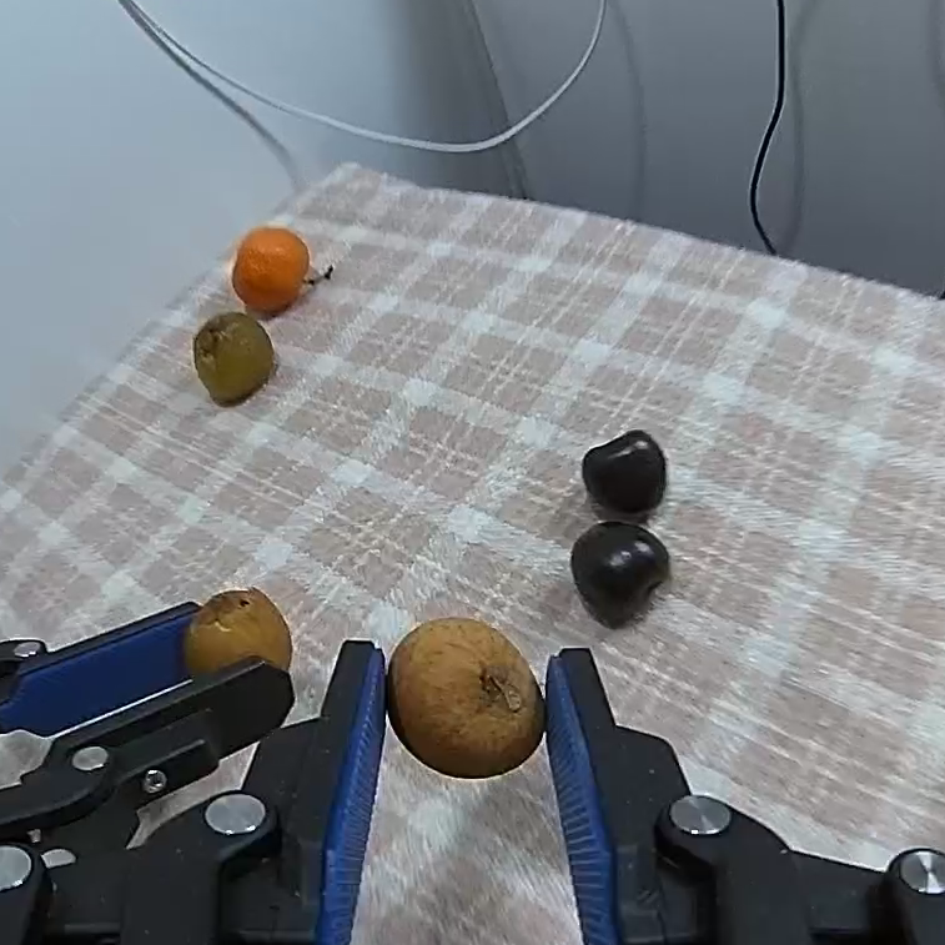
Width-wise, the green-brown fruit seen at (231, 348) comes in at three centimetres.
The range from the camera to the green-brown fruit seen at (231, 348) is twenty-nine centimetres.
